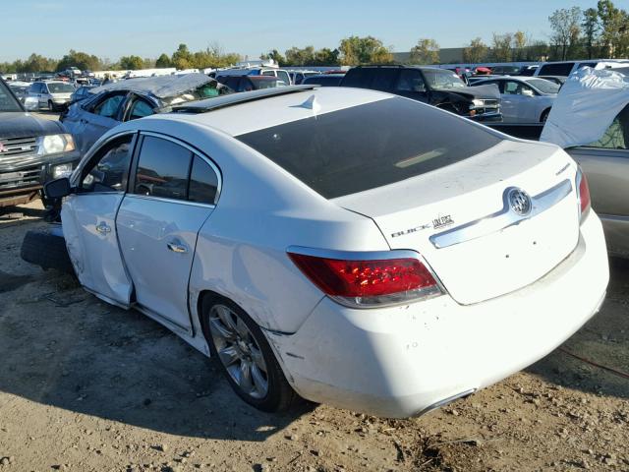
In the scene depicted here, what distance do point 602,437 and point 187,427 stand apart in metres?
2.06

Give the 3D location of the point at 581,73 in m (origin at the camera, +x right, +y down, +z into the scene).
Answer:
(2.15, -1.31, 5.12)

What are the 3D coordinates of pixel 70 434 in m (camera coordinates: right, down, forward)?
(-1.28, 1.04, 3.33)

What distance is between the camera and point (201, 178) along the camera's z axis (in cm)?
345

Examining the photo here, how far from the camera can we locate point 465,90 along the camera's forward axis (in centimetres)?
1470

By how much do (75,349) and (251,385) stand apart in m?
1.55

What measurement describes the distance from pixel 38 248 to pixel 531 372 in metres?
4.14

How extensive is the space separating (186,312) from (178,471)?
980mm

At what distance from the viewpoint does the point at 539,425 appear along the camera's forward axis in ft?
10.3

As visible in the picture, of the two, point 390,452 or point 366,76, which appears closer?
point 390,452

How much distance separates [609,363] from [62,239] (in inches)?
168

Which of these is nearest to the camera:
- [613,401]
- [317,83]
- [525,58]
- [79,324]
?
[613,401]

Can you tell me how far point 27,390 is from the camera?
12.5 feet

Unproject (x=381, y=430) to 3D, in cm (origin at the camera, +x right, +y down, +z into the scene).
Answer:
(34, 98, 319)

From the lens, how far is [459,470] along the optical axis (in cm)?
282

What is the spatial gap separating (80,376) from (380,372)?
86.7 inches

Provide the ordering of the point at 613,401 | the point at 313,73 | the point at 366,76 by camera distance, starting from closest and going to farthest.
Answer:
the point at 613,401
the point at 366,76
the point at 313,73

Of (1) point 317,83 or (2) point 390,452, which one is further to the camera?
(1) point 317,83

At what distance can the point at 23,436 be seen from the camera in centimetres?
335

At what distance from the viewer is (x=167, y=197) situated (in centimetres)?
373

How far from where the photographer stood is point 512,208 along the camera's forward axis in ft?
9.25

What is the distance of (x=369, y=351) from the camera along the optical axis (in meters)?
2.58
